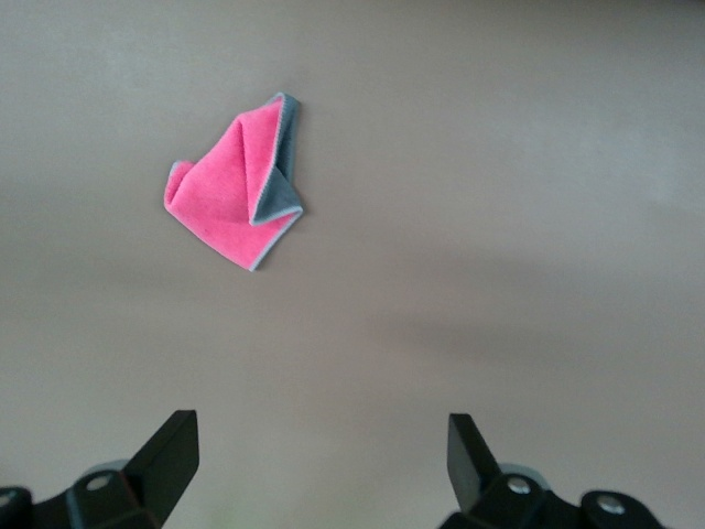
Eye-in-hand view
Q1. I'd like the distance from the camera to the towel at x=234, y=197. Answer in a sentence.
A1. The distance between the lens and the towel is 19.4 inches.

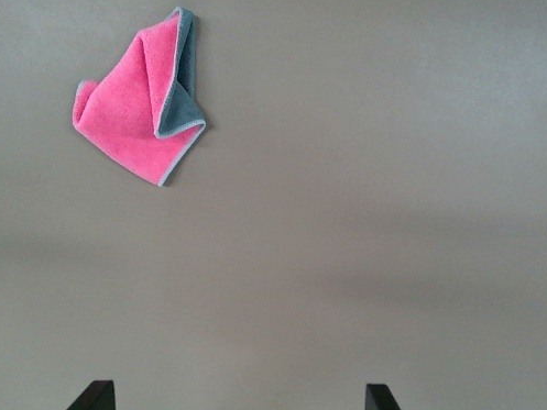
Q2. I'd like the distance from the camera to the towel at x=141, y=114. Answer in a sentence.
A2. The distance between the lens and the towel is 20.2 inches.

